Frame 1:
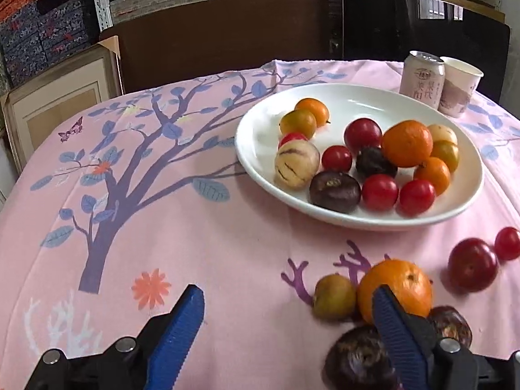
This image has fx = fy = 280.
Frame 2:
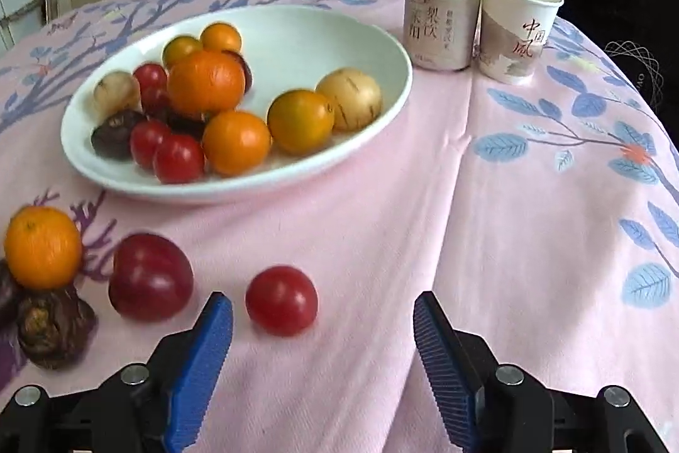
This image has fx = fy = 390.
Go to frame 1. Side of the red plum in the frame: right.
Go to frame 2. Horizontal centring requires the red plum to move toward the right.
